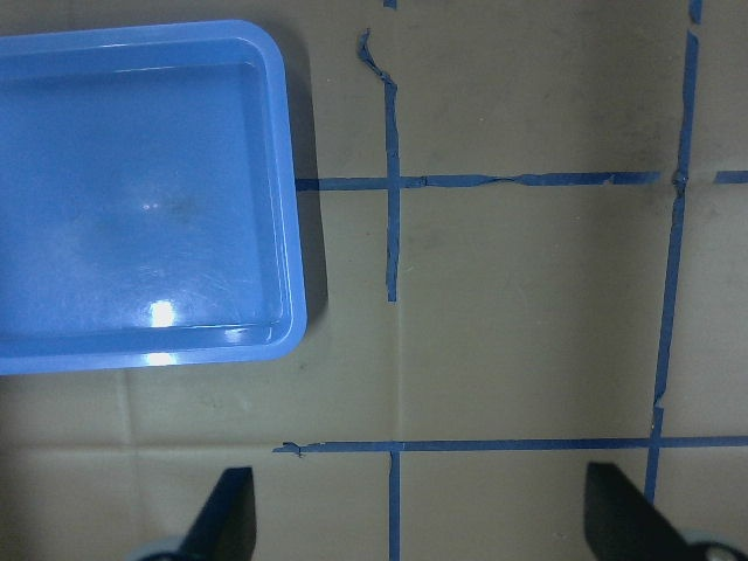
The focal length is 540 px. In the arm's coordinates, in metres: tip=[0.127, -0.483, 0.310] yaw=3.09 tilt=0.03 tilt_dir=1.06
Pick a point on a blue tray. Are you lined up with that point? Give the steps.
Blue tray: pixel (149, 222)
Where the gripper would land: (396, 295)
Offset right in the picture ≈ -0.209 m
Offset up in the picture ≈ 0.068 m
Picture right, in the arm's axes = (cos(yaw), sin(yaw)) = (cos(3.09), sin(3.09)) = (-0.999, 0.052)
Picture up, in the arm's axes = (-sin(yaw), cos(yaw)) = (-0.052, -0.999)
Move = offset right × picture right + offset up × picture up = -0.209 × (-0.999, 0.052) + 0.068 × (-0.052, -0.999) = (0.205, -0.079) m
Target = tip + move = (0.127, -0.483) + (0.205, -0.079) = (0.332, -0.562) m
Distance to move = √(0.205² + (-0.079)²) = 0.220 m
Lined up (within 0.02 m)? 0.220 ≥ 0.02, so no
